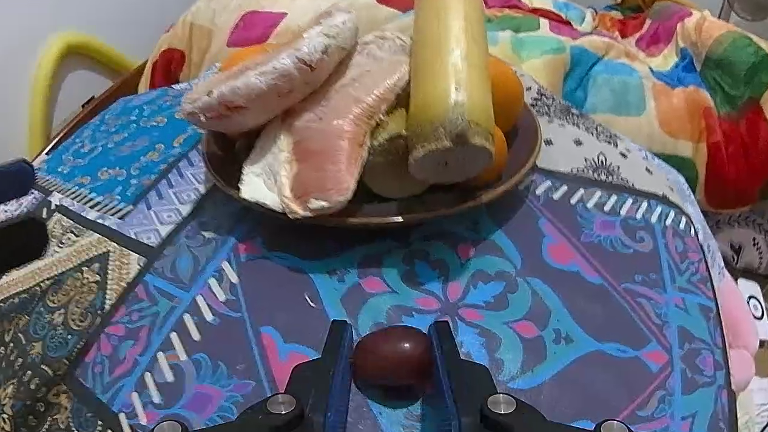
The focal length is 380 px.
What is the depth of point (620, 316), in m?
0.134
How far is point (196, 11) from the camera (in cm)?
54.9
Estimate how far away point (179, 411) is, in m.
0.109
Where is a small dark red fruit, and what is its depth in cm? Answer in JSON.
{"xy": [395, 356], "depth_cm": 11.4}
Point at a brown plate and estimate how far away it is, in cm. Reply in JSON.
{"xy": [226, 153], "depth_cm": 18.8}
